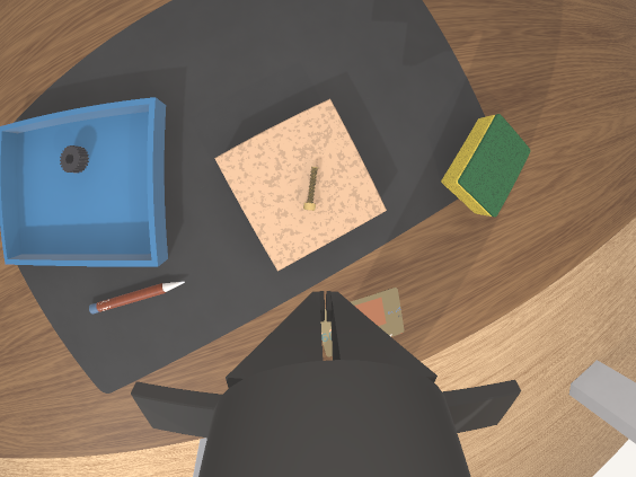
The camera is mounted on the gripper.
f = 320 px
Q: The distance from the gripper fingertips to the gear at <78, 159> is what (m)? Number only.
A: 0.248
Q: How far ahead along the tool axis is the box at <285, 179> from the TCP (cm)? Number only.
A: 12.0
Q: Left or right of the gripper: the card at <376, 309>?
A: right
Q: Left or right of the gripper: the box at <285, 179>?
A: left
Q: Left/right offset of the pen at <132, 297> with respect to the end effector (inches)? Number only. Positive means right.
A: -6.9
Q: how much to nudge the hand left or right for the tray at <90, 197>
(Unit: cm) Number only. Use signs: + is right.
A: -21.5
